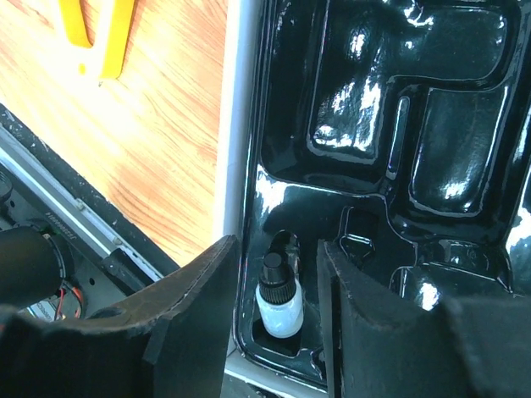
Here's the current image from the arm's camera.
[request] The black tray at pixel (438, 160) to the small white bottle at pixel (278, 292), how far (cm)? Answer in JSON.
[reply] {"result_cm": 8.7}
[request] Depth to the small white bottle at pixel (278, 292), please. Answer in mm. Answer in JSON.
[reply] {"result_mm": 160}
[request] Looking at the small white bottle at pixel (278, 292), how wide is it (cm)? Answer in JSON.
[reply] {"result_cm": 2.1}
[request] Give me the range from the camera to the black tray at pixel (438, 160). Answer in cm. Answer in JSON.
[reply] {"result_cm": 14.2}
